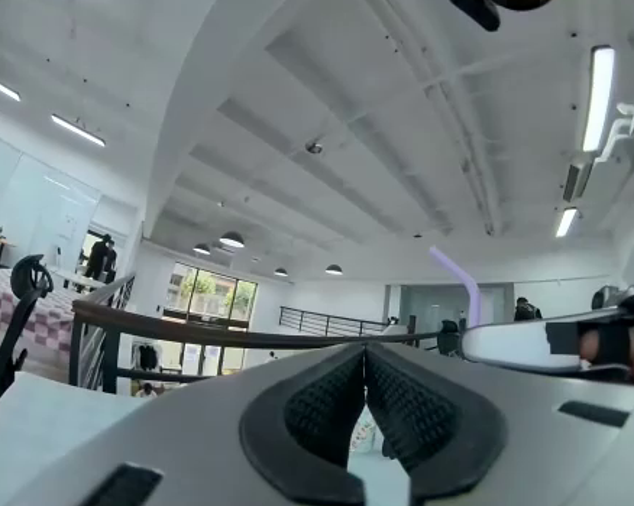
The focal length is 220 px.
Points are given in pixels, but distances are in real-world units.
The vector from point (330, 123) to point (322, 318) has a length of 5.92 m.
By my estimate, point (434, 239) is 5.30 m from the camera.
The nearer to the camera, of point (267, 179) and point (505, 81), is point (505, 81).
